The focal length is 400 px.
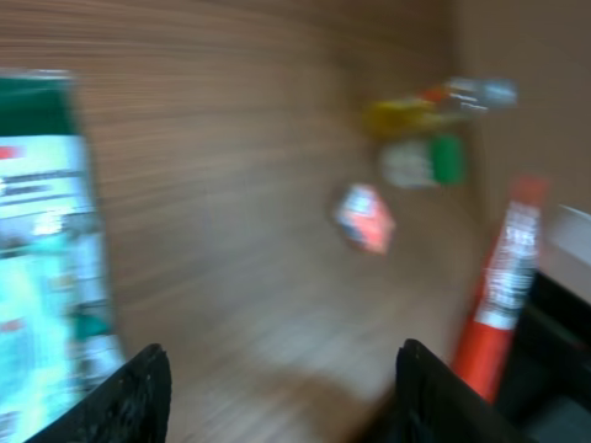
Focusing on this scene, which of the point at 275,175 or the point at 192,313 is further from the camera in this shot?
the point at 275,175

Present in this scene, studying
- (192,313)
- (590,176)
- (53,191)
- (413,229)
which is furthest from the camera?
(590,176)

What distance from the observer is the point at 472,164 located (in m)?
0.830

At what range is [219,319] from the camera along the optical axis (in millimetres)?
346

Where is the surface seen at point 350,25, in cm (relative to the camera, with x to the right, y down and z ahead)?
(7.2, -25.8, 52.6)

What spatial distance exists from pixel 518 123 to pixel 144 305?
80.4cm

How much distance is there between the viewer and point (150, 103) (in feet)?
1.017

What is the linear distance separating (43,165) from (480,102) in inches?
17.85

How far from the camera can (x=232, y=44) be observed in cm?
37.5

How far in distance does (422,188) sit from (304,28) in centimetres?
32.6

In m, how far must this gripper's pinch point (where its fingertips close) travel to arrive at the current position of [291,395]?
0.343

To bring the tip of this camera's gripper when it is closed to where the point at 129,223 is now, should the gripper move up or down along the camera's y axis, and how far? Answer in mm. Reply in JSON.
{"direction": "up", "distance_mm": 33}

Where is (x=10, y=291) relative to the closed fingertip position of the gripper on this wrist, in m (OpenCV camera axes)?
(-0.141, 0.001, 0.102)

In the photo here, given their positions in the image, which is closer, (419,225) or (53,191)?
(53,191)

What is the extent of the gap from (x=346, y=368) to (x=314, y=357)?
63mm

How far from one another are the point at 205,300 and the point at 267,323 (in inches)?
3.07

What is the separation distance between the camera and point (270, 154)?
1.327 ft

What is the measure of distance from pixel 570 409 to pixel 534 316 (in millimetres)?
34

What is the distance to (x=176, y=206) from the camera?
322mm

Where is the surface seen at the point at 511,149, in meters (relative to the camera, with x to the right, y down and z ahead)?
(0.445, -0.148, 0.832)

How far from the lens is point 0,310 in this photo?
19.2cm

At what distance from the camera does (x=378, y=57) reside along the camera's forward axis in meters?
0.576

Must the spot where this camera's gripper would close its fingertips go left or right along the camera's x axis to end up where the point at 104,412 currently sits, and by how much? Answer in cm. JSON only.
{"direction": "left", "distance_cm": 2.7}

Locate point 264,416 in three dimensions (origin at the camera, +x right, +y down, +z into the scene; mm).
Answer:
(-30, 185, 377)

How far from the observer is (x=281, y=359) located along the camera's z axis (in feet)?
1.309

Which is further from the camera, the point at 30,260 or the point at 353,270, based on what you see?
the point at 353,270

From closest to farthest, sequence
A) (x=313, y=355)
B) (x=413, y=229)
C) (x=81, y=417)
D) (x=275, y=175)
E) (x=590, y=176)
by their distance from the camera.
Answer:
(x=81, y=417) < (x=275, y=175) < (x=313, y=355) < (x=413, y=229) < (x=590, y=176)
